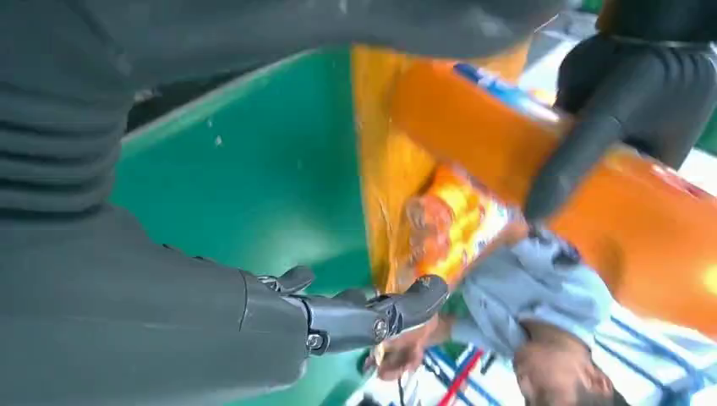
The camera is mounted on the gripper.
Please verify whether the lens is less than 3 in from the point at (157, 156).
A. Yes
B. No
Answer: B
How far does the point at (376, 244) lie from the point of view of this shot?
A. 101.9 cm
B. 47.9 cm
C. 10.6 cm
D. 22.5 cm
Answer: B
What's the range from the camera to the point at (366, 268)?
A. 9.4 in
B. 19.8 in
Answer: B
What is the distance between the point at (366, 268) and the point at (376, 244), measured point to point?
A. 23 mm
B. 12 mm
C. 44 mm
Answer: C
